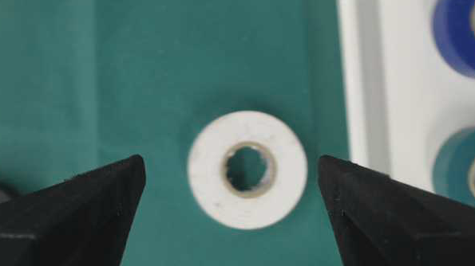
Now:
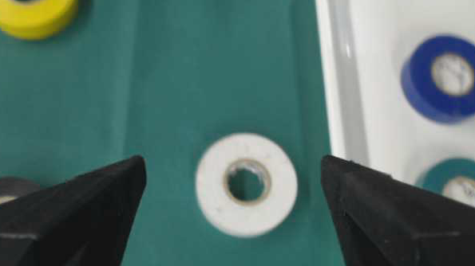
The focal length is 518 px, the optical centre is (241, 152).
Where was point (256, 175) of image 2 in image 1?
[258, 154]
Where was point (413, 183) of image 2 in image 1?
[436, 152]
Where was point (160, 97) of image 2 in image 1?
[137, 62]
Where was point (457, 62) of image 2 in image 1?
out of view
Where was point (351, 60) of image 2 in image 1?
out of view
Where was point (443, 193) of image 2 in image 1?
[471, 171]
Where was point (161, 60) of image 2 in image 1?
[134, 11]
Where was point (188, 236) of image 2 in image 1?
[182, 230]
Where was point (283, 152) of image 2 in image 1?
[289, 131]
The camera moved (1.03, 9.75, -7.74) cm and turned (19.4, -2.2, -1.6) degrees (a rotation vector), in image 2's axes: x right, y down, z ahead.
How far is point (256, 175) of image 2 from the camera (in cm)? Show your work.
Match in image 1: (258, 154)
Lens distortion: small
Corrected for the turn = (258, 154) rotated by (-19.4, 2.2, 1.6) degrees = (277, 338)
Shift in y = 338 - 175 = 163 px
Pixels from centre = 338 - 152 = 186 px
Depth = (focal length · move down - pixels from centre · move ahead) / shift = (518 · 9.75 - 186 · (-7.74)) / 163 = (5050.5 - (-1439.64)) / 163 = 6490.14 / 163 = 39.8 cm
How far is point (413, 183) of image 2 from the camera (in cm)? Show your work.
Match in image 1: (436, 152)
Lens distortion: small
Corrected for the turn = (436, 152) rotated by (-19.4, 2.2, 1.6) degrees = (470, 342)
Shift in y = 342 - 183 = 159 px
Pixels from centre = 342 - 152 = 190 px
Depth = (focal length · move down - pixels from centre · move ahead) / shift = (518 · 9.75 - 190 · (-7.74)) / 159 = (5050.5 - (-1470.6)) / 159 = 6521.1 / 159 = 41.0 cm
